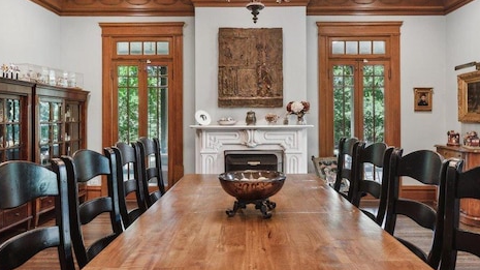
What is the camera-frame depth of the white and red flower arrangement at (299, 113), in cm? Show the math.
Edge pixels: (286, 108), (310, 108)
Real span across the view ≈ 30.3 cm
Apparent span = 310 - 286 = 24 px
Focal length ≈ 370 px
Depth = focal length * real span / apparent span = 370 * 30.3 / 24 = 467.1 cm
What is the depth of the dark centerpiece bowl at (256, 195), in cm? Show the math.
Edge pixels: (218, 178), (286, 178)
Real span across the view ≈ 29.2 cm
Apparent span = 286 - 218 = 68 px
Depth = focal length * real span / apparent span = 370 * 29.2 / 68 = 158.9 cm
